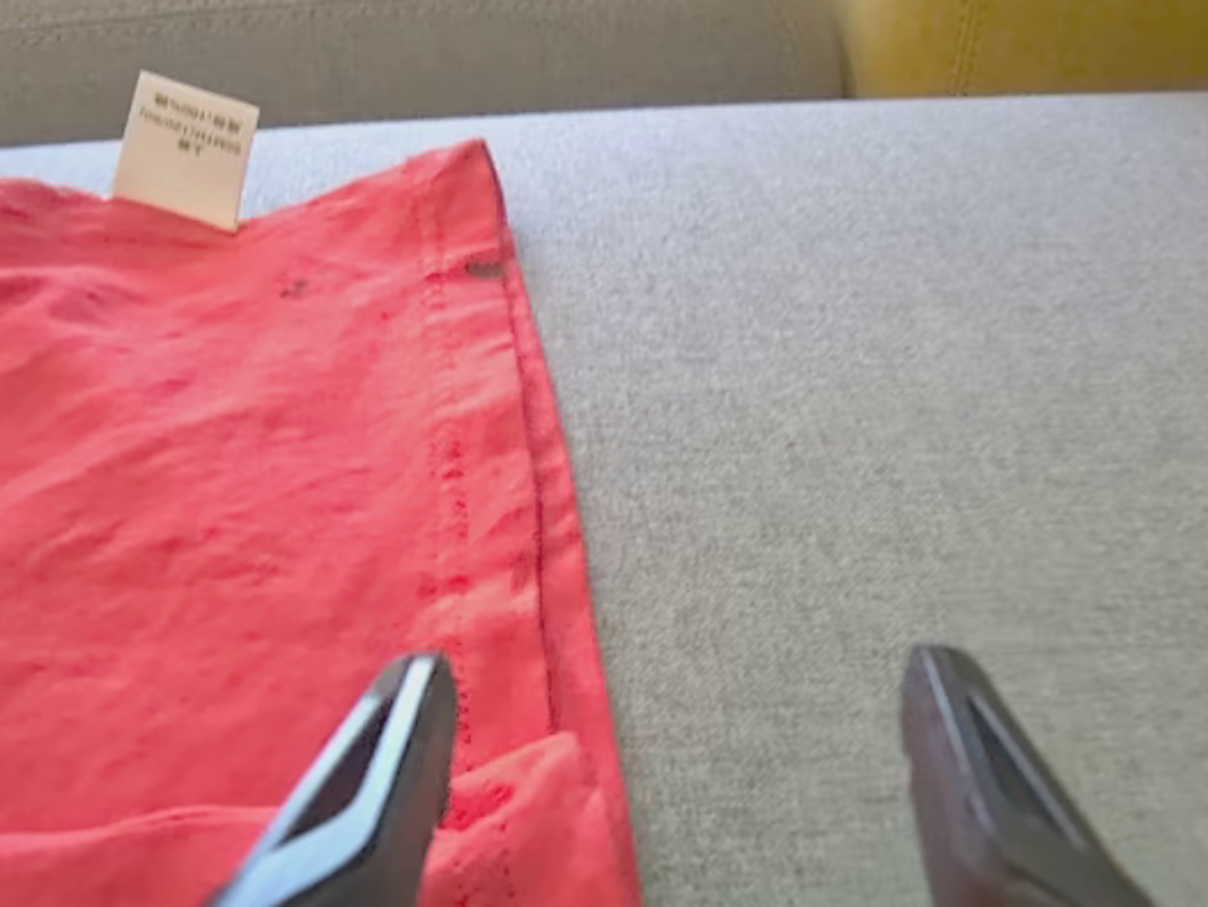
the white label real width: 1.0 inches
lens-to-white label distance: 9.8 inches
